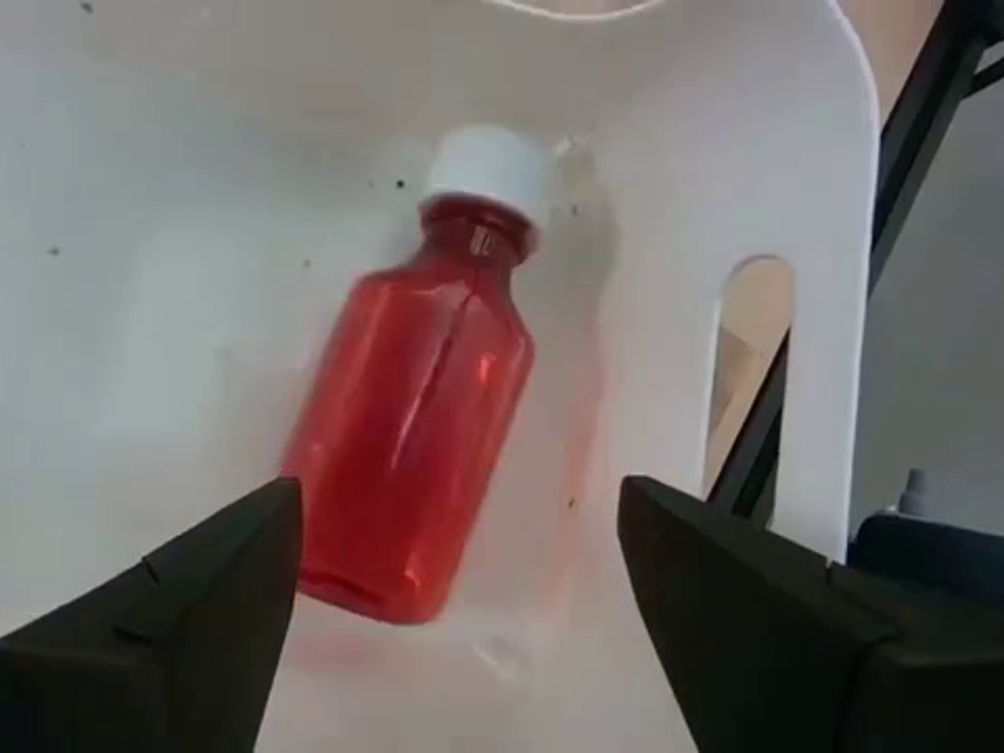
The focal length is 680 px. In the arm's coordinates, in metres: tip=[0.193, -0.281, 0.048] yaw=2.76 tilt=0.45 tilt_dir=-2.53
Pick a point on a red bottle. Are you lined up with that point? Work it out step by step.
Red bottle: pixel (427, 356)
Spot straight below the gripper: (417, 480)
Gap right in the image: about 0.003 m
Gap up in the image: about 0.025 m
Image right, in the arm's axes = (cos(yaw), sin(yaw)) = (cos(2.76), sin(2.76)) = (-0.928, 0.372)
Image up, in the arm's axes = (-sin(yaw), cos(yaw)) = (-0.372, -0.928)
Move = gap right * image right + gap up * image up = 0.003 * (-0.928, 0.372) + 0.025 * (-0.372, -0.928) = (-0.012, -0.022) m
New position = tip + move = (0.193, -0.281) + (-0.012, -0.022) = (0.181, -0.303) m
Length of the move = sqrt((-0.012)^2 + (-0.022)^2) = 0.025 m
Lined up (within 0.02 m)? 0.025 >= 0.02, so no
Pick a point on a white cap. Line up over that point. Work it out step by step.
White cap: pixel (492, 166)
Spot straight below the gripper: (417, 480)
Gap right in the image: about 0.022 m
Gap up in the image: about 0.070 m
Image right, in the arm's axes = (cos(yaw), sin(yaw)) = (cos(2.76), sin(2.76)) = (-0.928, 0.372)
Image up, in the arm's axes = (-sin(yaw), cos(yaw)) = (-0.372, -0.928)
Move = gap right * image right + gap up * image up = 0.022 * (-0.928, 0.372) + 0.070 * (-0.372, -0.928) = (-0.046, -0.057) m
New position = tip + move = (0.193, -0.281) + (-0.046, -0.057) = (0.147, -0.338) m
Length of the move = sqrt((-0.046)^2 + (-0.057)^2) = 0.073 m
Lined up before the move (within 0.02 m)? 0.073 >= 0.02, so no
